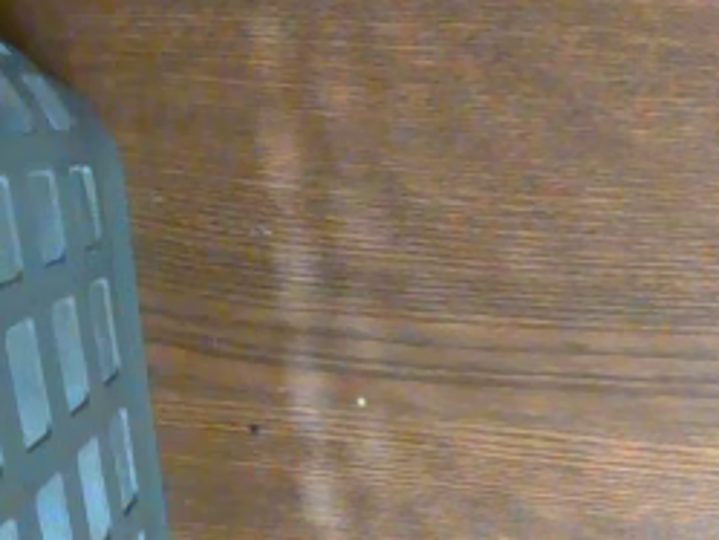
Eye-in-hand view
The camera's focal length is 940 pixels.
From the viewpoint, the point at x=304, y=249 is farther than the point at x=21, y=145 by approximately 6cm.
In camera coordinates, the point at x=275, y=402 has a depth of 31cm.
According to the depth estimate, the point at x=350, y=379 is 31cm from the camera.
